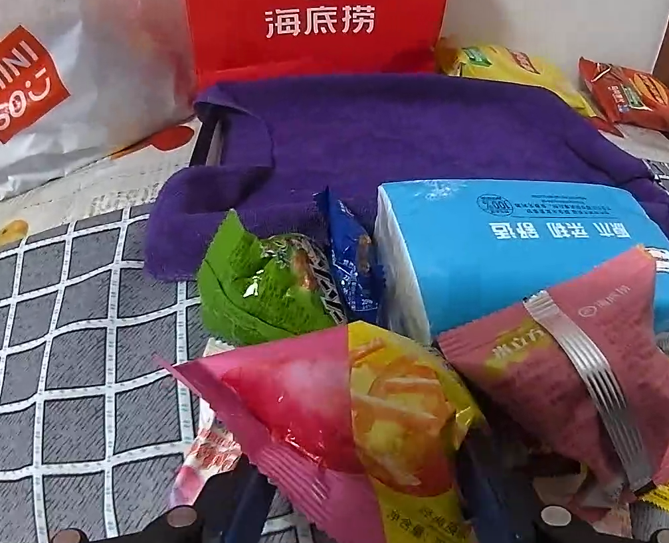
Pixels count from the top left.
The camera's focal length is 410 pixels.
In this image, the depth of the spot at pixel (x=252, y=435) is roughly 9.8cm.
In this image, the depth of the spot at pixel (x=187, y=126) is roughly 36.3cm.
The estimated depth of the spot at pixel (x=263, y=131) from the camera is 31.5cm.
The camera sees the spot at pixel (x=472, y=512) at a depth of 8.2cm.
